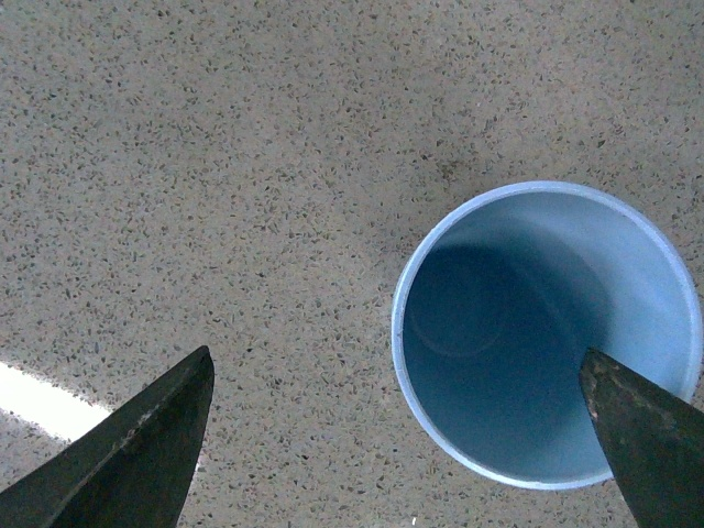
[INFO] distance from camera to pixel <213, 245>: 21.4 cm
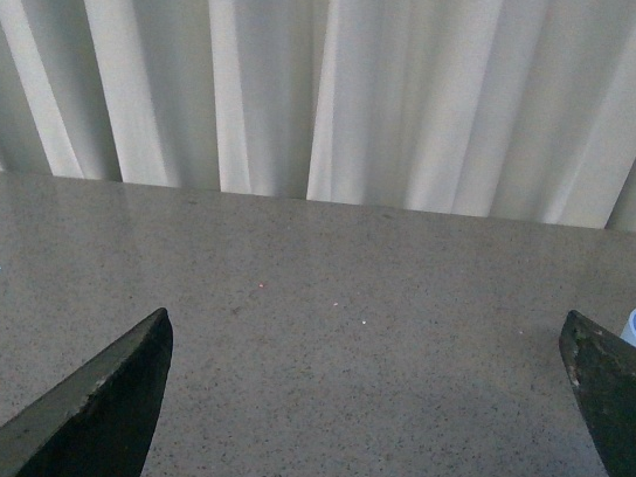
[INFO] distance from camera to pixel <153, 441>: 36.1 cm
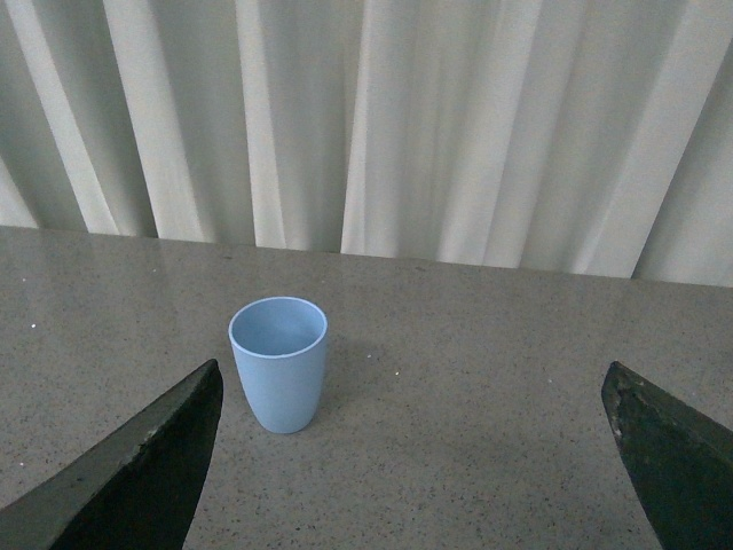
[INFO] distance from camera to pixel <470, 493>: 36.0 cm
